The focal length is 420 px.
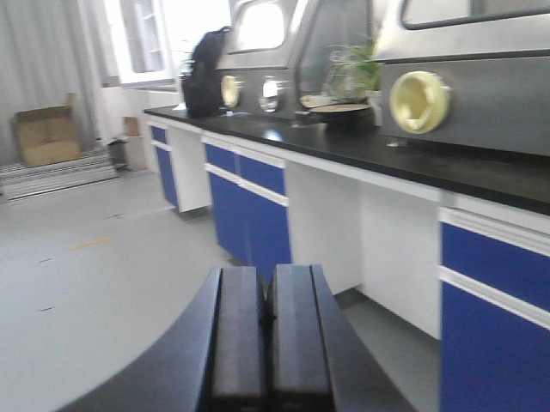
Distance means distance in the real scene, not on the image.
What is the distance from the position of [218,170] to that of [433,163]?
121.8 cm

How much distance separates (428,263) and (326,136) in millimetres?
552

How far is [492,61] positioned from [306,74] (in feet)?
2.908

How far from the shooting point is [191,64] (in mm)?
2180

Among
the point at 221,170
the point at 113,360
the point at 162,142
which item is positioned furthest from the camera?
the point at 162,142

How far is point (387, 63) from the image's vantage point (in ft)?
3.664

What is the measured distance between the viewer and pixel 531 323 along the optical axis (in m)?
0.795

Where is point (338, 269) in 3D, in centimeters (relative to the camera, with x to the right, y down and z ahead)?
(29.2, 33.3, 170.1)

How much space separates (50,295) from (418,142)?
6.059 feet

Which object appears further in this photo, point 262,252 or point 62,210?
point 62,210

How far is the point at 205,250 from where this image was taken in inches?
95.19

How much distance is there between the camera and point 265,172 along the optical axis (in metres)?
1.610

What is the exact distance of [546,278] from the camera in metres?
0.752

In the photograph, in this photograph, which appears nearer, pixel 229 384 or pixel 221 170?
pixel 229 384

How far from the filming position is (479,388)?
3.085 feet

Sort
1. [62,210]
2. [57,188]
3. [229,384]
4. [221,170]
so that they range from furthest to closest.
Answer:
[57,188] > [62,210] > [221,170] > [229,384]

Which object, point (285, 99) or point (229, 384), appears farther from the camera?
point (285, 99)

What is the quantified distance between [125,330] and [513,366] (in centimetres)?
140.9

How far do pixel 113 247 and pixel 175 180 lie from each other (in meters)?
0.569

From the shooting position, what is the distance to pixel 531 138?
85.5 cm

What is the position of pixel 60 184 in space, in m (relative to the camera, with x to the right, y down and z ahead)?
(-1.908, -0.026, 3.987)

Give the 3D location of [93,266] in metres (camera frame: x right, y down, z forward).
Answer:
(-0.949, 0.441, 2.358)

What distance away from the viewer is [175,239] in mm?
2604
